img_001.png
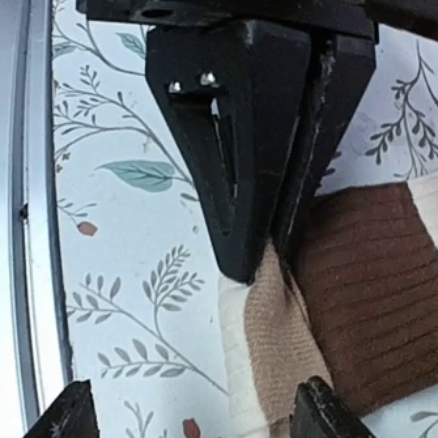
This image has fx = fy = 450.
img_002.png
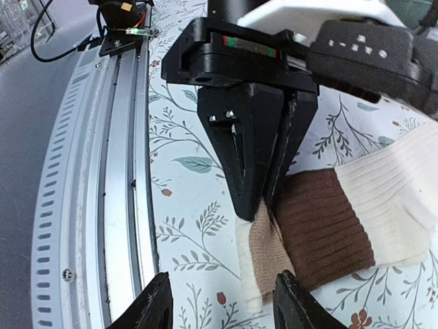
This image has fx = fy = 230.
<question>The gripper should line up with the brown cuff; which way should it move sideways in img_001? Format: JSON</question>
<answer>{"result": "right"}</answer>
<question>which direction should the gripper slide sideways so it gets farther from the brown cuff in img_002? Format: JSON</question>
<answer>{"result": "left"}</answer>
